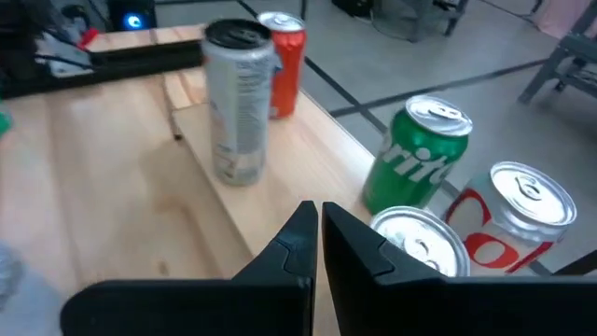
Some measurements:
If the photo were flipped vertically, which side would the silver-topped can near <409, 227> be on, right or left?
right
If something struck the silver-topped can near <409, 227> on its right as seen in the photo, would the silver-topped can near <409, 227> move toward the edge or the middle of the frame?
the middle
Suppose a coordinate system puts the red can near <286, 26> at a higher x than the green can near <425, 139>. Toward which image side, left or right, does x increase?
left
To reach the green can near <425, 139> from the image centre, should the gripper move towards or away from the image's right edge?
towards
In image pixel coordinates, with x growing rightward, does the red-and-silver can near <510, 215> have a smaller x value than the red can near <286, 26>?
no
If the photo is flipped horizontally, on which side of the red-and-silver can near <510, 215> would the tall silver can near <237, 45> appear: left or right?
right
